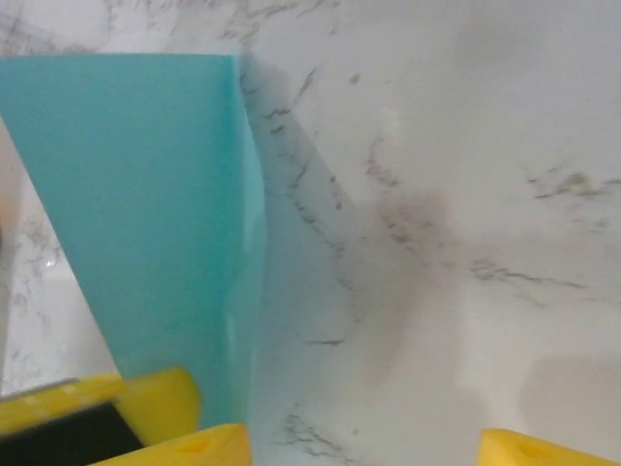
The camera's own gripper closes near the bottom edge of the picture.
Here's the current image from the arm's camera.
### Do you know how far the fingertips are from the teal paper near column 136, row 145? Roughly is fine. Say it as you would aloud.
thirteen centimetres

